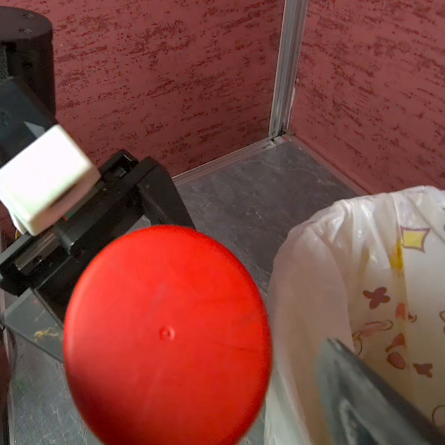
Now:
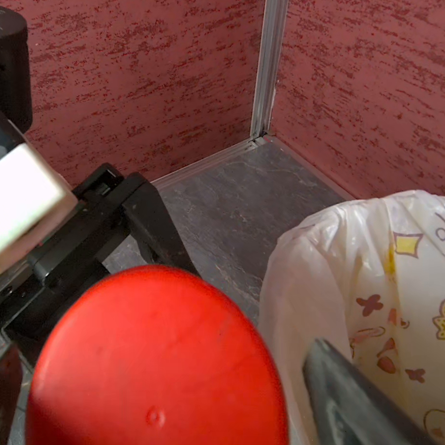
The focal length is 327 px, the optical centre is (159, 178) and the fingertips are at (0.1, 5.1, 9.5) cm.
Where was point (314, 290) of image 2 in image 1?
[318, 279]
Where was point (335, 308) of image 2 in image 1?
[338, 297]
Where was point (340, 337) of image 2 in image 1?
[343, 328]
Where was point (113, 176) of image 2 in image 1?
[129, 161]
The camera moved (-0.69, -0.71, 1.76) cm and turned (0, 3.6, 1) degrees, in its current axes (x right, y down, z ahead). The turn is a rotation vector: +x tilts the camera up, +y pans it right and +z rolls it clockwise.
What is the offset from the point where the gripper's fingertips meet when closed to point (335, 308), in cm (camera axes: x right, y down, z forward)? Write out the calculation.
Same point in image 1: (338, 297)
Lens distortion: small
With the camera's turn undone = (338, 297) rotated by (0, -3.6, -1) degrees = (314, 290)
Shift in x = 314 − 335 = -21 px
Pixels from centre = 314 − 159 = 155 px
Depth = (focal length × move right − pixels from centre × move ahead) / shift = (327 × (-0.69) − 155 × 1.76) / (-21) = (-225.63 − 272.8) / (-21) = -498.43 / (-21) = 23.7 cm
Right of the camera ≈ 12.7 cm
Down from the camera ≈ 8.9 cm
Offset = (right, down, depth) − fingertips = (12.7, 8.9, 23.7) − (0.1, 5.1, 9.5) = (12.6, 3.8, 14.2) cm
Between the fingers? no
